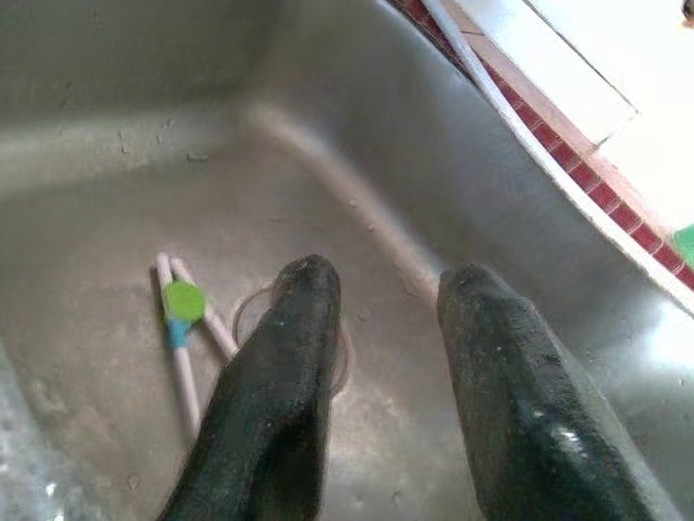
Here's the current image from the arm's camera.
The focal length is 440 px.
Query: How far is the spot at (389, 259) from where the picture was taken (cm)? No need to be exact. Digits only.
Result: 39
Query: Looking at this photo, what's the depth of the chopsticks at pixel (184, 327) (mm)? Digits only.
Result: 267
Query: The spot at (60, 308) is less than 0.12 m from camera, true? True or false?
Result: False
